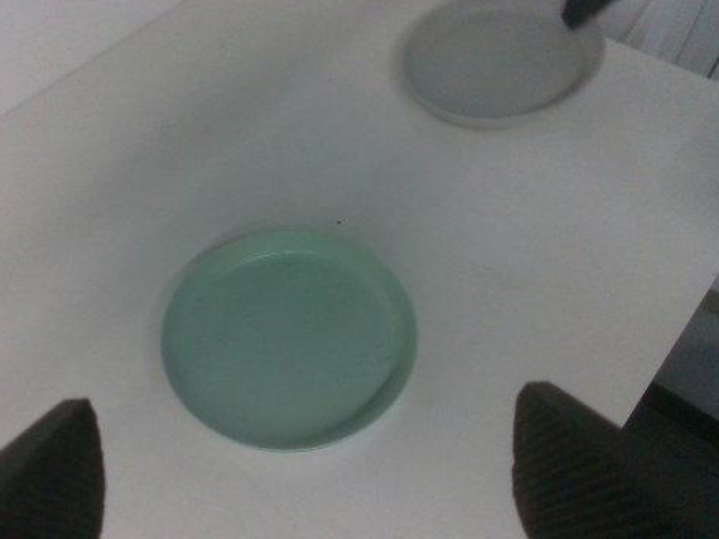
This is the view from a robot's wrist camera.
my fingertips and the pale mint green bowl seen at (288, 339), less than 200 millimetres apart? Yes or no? No.
